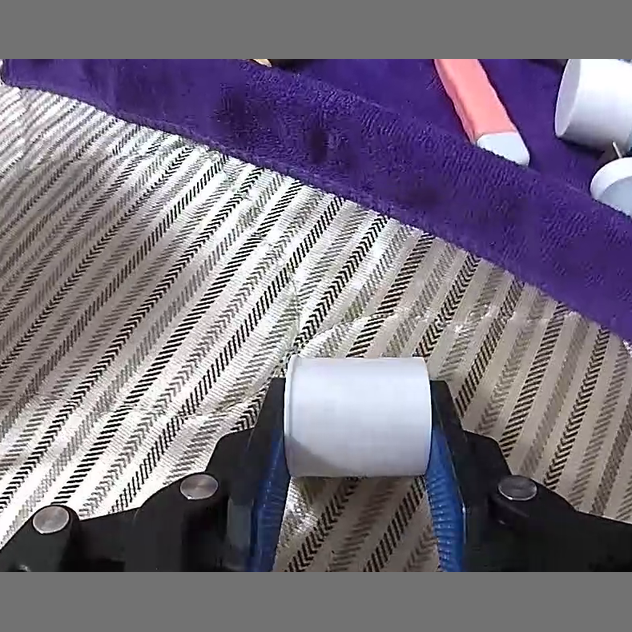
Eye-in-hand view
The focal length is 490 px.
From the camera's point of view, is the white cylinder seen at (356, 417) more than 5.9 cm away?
Yes.
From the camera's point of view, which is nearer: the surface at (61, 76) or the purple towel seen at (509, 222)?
The purple towel seen at (509, 222).
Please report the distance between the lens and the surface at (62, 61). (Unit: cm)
Around 18.7 cm.
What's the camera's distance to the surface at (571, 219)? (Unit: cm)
Around 11.2 cm.
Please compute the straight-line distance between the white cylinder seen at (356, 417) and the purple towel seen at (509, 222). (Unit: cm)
Around 6.8 cm.
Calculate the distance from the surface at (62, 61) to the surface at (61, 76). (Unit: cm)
Around 1.0 cm.
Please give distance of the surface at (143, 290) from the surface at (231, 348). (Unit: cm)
Around 3.7 cm.
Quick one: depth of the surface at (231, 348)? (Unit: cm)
Around 14.0 cm.
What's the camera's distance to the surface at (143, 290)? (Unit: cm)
Around 15.1 cm.
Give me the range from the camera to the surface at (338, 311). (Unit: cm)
Around 14.3 cm.
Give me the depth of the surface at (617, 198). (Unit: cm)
Around 12.8 cm.
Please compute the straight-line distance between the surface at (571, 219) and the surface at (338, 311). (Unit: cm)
Around 7.0 cm.
